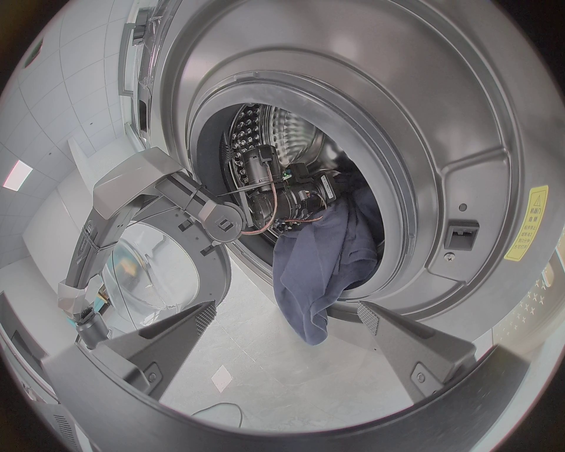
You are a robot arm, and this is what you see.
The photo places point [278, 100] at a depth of 0.079 m.
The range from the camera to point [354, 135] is 0.072 m.
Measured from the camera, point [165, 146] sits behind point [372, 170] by 0.149 m.
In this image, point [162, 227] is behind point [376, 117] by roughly 0.225 m.
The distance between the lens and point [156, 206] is 0.266 m.
